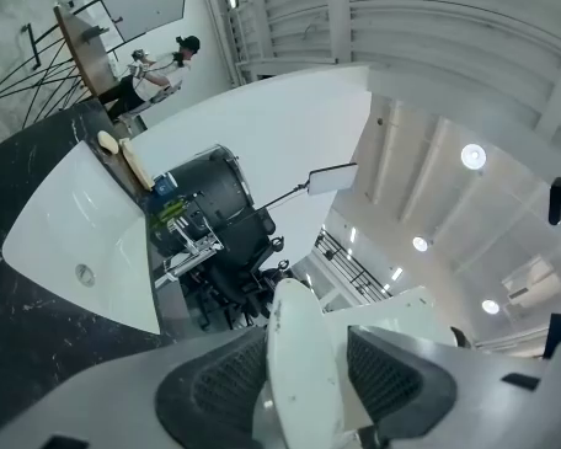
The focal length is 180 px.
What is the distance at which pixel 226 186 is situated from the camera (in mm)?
1617

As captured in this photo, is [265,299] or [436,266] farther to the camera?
[436,266]

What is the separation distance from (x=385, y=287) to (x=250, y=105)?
658.9 cm

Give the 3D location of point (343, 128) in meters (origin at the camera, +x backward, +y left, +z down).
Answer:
(-2.601, -0.938, -1.503)

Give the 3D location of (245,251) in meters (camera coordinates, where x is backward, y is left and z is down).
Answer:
(-1.999, 0.381, 0.290)

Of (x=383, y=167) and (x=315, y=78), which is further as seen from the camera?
(x=383, y=167)

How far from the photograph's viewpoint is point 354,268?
635.5 centimetres

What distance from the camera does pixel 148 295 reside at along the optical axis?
1.246 ft

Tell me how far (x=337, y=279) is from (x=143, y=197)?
615.2 cm

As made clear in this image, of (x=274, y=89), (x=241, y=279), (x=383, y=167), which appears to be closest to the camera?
(x=274, y=89)

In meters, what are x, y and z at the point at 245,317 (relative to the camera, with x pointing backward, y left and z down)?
(-2.780, 0.590, 1.483)

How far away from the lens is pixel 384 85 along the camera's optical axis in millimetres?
1304

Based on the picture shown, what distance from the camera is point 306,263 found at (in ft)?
21.480

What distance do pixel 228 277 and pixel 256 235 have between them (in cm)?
61.0

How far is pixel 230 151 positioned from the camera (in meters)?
1.643

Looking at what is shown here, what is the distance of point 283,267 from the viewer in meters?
3.018

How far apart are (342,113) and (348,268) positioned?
5463 millimetres

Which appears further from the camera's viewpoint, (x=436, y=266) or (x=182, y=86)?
(x=436, y=266)

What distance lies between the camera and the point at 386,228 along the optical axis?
257.27 inches

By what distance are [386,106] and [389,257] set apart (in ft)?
16.645

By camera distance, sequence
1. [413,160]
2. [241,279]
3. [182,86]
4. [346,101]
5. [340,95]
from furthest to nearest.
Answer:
[413,160] → [182,86] → [346,101] → [241,279] → [340,95]

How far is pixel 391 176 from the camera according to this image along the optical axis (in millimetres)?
5831

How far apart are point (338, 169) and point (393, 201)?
247.29 inches
